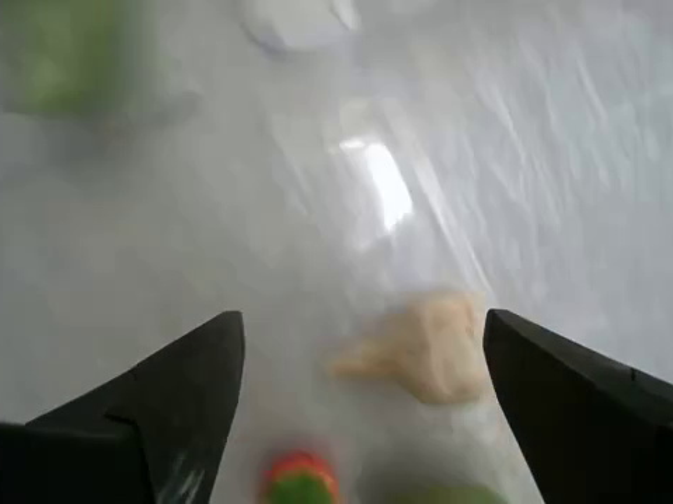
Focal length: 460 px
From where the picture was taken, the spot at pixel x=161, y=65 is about 0.199 m away.
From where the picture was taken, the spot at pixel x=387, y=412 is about 0.197 m away.
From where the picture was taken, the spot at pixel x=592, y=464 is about 0.072 m away.
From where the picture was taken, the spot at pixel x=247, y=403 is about 0.192 m away.
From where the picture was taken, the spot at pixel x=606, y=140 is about 0.212 m away.
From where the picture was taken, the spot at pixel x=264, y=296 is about 0.195 m away.
